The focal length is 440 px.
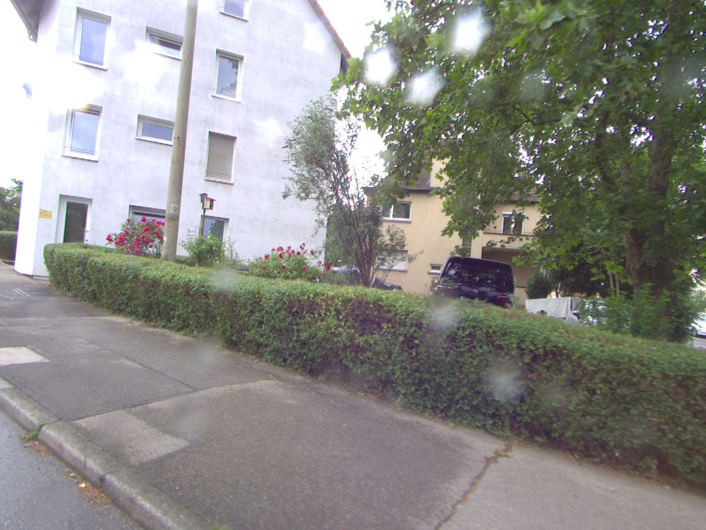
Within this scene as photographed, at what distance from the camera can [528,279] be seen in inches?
1076

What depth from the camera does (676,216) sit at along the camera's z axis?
657 centimetres

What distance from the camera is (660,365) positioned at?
3203 mm

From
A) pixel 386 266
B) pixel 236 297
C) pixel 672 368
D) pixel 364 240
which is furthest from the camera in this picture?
pixel 386 266

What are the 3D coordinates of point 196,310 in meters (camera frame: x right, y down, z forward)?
(-2.35, 0.66, 6.57)

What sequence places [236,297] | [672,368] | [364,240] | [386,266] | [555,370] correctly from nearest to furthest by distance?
[672,368] < [555,370] < [236,297] < [364,240] < [386,266]

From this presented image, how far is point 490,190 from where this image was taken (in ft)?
27.8

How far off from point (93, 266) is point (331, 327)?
19.8ft

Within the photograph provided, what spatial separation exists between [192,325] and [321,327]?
276 centimetres

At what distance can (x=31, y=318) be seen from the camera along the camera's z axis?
7.23 meters

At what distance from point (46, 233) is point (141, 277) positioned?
7718mm

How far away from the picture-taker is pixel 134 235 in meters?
10.2

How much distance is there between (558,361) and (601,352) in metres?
0.34

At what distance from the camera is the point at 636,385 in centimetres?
327

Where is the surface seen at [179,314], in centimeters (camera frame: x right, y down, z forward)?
(-276, 76, 694)

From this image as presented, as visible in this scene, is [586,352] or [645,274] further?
[645,274]

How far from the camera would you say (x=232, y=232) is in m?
14.9

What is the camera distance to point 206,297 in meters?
6.49

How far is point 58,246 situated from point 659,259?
12803mm

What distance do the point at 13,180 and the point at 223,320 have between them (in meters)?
32.1

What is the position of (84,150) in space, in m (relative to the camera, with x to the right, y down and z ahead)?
(-8.17, -3.33, 13.51)

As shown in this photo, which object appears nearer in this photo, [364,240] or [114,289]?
[364,240]

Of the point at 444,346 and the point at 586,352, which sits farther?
the point at 444,346
